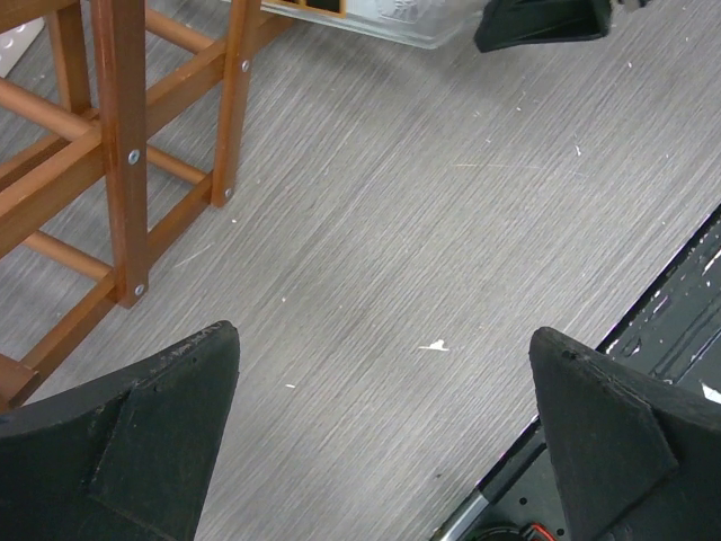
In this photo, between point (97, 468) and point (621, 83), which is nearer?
point (97, 468)

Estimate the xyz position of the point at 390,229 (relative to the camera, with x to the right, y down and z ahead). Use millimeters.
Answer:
(24, -32, 385)

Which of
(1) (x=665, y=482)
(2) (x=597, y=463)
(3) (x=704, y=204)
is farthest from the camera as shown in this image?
(3) (x=704, y=204)

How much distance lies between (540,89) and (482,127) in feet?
0.18

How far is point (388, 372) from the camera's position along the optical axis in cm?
39.0

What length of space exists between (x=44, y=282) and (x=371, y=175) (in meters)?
0.27

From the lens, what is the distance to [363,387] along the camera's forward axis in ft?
1.28

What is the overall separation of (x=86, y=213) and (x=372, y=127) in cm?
23.7

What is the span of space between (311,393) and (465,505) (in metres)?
0.16

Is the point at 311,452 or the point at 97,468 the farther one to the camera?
the point at 311,452

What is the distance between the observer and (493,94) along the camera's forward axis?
1.236 feet

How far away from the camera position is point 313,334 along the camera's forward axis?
0.39 m

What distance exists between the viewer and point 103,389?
9.5cm

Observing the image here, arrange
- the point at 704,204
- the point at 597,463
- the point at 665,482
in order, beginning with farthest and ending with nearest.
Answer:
the point at 704,204, the point at 597,463, the point at 665,482

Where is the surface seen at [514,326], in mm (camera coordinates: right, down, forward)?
(123, 45, 382)

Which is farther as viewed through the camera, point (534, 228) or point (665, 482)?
point (534, 228)

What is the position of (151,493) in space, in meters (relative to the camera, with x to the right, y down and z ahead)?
(-0.041, 0.044, 0.098)

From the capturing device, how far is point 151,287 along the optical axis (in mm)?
397

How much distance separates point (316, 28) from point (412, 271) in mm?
204

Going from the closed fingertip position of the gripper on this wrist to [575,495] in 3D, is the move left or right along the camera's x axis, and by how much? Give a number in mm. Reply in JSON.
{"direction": "right", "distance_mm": 43}

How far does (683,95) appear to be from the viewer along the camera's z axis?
368mm

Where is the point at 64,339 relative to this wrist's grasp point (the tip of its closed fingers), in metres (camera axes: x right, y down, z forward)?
(-0.166, 0.019, 0.122)

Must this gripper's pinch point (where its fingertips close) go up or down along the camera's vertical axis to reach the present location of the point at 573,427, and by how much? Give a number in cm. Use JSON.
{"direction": "down", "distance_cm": 1.7}

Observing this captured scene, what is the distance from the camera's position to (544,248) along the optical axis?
379 mm

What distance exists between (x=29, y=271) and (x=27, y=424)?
0.39m

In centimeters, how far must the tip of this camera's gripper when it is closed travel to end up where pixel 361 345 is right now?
24.5

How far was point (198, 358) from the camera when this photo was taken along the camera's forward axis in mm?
121
